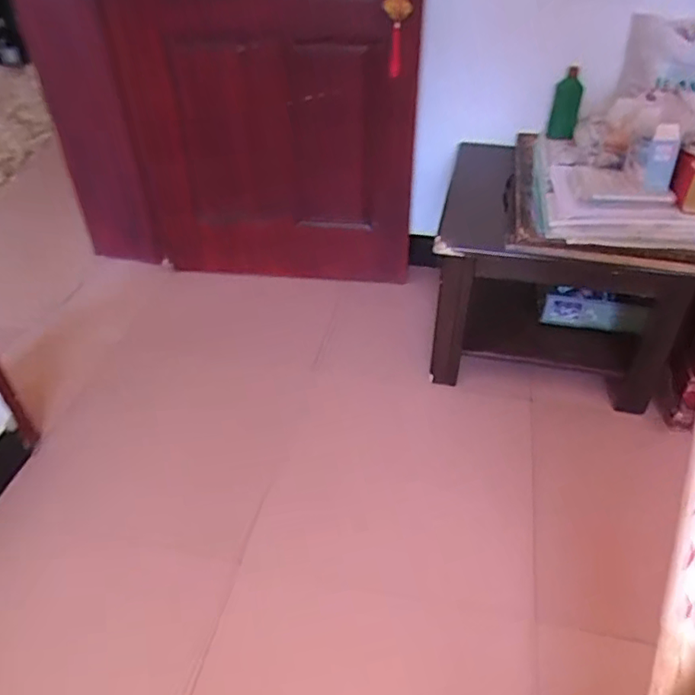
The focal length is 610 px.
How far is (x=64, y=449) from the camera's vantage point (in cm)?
155.1

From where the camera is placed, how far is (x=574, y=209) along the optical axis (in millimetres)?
1233

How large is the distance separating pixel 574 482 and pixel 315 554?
0.598m

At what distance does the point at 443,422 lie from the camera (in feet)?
5.028

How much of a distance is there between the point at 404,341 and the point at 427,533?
754 mm

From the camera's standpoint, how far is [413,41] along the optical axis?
131.7 cm

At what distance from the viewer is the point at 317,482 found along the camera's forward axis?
4.775 feet

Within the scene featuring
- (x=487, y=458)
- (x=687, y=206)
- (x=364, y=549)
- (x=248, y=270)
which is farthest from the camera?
(x=248, y=270)

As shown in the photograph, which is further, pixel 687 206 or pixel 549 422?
pixel 549 422

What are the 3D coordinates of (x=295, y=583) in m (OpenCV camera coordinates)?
(-0.109, 0.491, 1.261)

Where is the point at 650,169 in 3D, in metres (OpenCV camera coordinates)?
(0.592, -0.348, 1.182)

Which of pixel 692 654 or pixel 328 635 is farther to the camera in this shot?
pixel 328 635

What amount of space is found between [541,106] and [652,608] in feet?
4.504

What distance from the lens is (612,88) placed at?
4.671ft

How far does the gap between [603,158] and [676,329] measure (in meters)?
0.399

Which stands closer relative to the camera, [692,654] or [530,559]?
[692,654]

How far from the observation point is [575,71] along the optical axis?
55.68 inches

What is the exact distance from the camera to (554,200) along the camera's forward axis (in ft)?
4.183

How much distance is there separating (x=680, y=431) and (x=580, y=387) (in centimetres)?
24.2

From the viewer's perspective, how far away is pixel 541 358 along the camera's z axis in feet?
5.072

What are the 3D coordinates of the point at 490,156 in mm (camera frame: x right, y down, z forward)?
(359, -479, 1519)

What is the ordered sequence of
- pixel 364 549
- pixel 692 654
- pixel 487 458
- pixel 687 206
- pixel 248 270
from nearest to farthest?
pixel 692 654
pixel 687 206
pixel 364 549
pixel 487 458
pixel 248 270

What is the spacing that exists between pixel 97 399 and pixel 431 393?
0.885 metres
